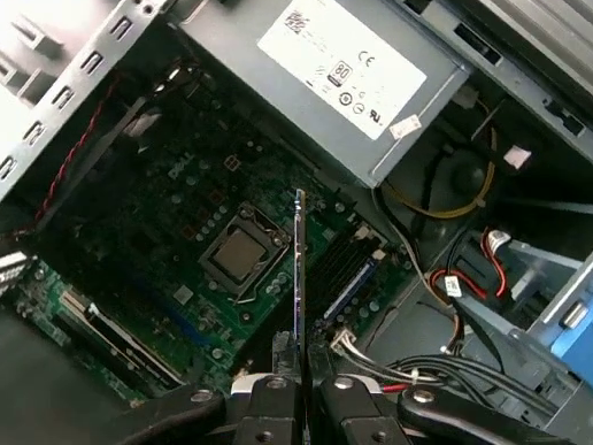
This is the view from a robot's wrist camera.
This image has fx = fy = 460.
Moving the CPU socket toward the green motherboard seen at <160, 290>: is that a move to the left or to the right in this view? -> left
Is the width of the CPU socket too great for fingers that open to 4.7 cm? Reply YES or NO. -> YES
